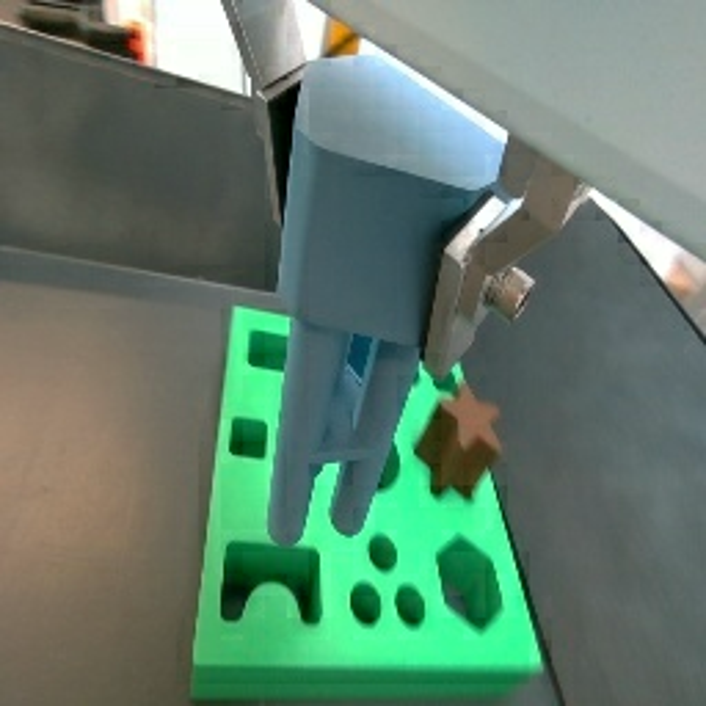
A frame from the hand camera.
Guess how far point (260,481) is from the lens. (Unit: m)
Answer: 0.308
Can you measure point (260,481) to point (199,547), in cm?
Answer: 6.4
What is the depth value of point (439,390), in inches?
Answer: 17.6
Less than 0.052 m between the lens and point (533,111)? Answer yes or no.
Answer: no
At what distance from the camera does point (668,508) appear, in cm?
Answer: 34.2
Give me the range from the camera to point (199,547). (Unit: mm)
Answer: 321
